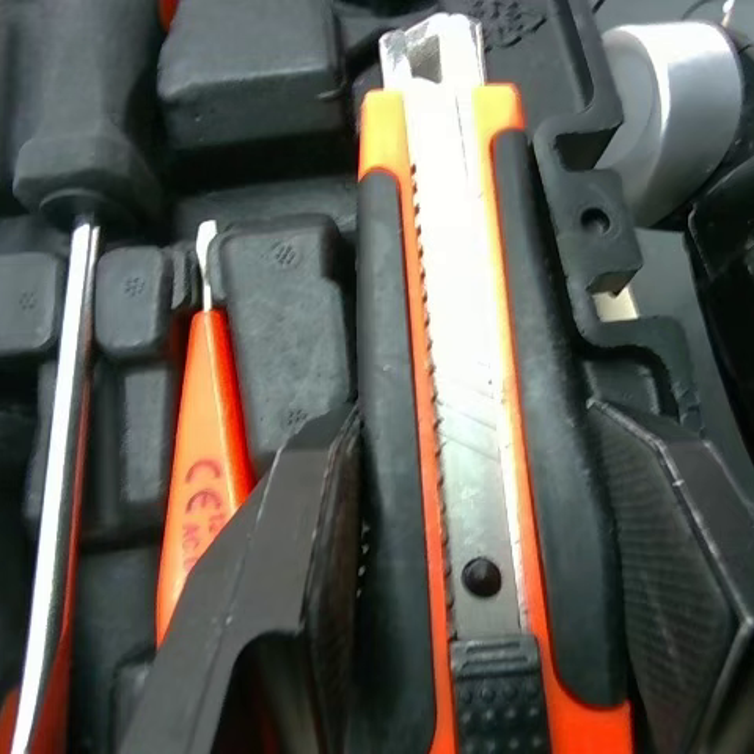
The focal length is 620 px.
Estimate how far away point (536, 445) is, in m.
0.09
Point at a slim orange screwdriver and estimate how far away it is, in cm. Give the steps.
Position in the image: (214, 478)
Edges: (178, 431), (245, 439)
Span in pixels = sqrt((245 - 178)^2 + (439 - 431)^2) = 67 px
True span ≈ 1.1 cm
Depth = focal length * true span / span in pixels = 620 * 1.1 / 67 = 10.2 cm
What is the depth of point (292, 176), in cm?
12.8
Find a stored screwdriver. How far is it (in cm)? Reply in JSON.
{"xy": [85, 173], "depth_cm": 10.9}
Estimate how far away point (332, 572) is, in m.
0.07
